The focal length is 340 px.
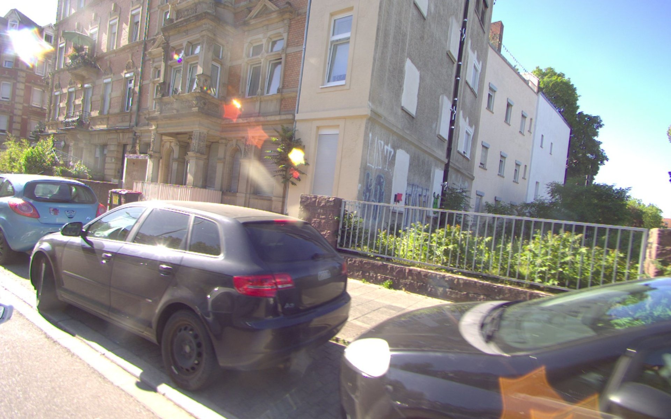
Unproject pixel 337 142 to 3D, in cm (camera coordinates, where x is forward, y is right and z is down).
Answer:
(1121, 1, -237)

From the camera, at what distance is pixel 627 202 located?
2146 cm

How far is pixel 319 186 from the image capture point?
1151cm

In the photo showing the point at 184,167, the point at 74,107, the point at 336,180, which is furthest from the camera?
the point at 74,107

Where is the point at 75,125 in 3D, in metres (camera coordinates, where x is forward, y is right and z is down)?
(21.72, -16.48, -5.68)

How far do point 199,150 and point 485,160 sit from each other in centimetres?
1783

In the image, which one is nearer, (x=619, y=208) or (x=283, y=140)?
(x=283, y=140)

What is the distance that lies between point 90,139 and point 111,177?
13.4ft

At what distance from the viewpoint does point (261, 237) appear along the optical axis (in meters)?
3.08

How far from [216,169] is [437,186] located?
10051mm

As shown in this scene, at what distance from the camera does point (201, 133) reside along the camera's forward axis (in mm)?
13633

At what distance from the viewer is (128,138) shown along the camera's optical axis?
19146 mm

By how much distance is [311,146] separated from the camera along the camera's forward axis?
11617mm

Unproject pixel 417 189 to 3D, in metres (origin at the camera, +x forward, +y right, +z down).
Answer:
(14.33, 3.32, -1.18)

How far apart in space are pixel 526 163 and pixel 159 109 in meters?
26.4

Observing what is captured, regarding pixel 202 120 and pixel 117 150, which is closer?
pixel 202 120

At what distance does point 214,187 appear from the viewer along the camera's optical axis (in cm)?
1523

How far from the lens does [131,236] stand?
327 centimetres

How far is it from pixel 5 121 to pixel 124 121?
102ft

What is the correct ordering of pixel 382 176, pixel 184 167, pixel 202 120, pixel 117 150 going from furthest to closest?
1. pixel 117 150
2. pixel 184 167
3. pixel 202 120
4. pixel 382 176

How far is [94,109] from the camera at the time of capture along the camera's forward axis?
21933 millimetres

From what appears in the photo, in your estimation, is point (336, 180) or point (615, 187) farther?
point (615, 187)

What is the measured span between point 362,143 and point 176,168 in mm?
10272
